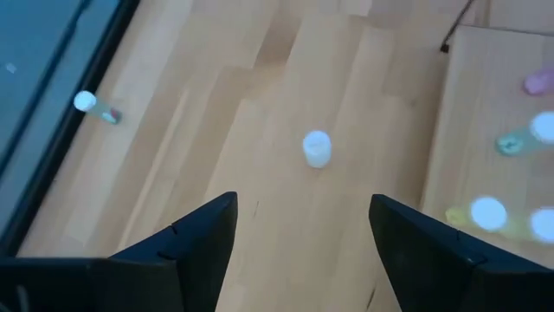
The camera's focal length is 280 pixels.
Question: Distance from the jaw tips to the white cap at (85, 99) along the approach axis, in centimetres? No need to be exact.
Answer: 28

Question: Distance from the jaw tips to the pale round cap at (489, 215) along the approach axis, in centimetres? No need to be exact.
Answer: 11

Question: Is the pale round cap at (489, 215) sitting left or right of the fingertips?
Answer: right

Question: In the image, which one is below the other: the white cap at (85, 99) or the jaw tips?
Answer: the jaw tips

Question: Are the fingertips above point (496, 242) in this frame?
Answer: yes

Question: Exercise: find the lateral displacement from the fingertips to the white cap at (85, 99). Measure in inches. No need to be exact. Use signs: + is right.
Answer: -11

